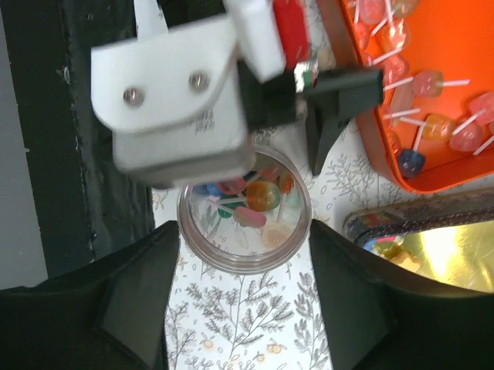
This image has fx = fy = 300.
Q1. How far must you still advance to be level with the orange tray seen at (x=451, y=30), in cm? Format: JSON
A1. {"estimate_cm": 14.9}

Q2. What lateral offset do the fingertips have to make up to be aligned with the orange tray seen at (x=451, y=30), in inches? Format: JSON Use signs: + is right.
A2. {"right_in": 5.9}

